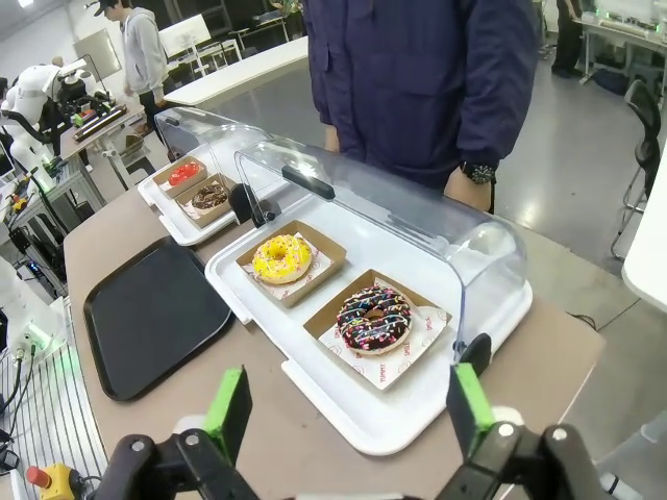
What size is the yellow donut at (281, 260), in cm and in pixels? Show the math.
True span ≈ 9.3 cm
Edge pixels: (253, 259), (311, 259)
Span in the image = 311 - 253 = 58 px
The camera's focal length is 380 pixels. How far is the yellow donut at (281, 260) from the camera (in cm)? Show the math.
Depth = focal length * true span / span in the image = 380 * 9.3 / 58 = 60.9 cm
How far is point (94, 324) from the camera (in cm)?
64.6
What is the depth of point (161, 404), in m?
0.489
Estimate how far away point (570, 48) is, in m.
2.624
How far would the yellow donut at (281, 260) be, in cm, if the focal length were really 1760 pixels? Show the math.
Depth = focal length * true span / span in the image = 1760 * 9.3 / 58 = 282.2 cm
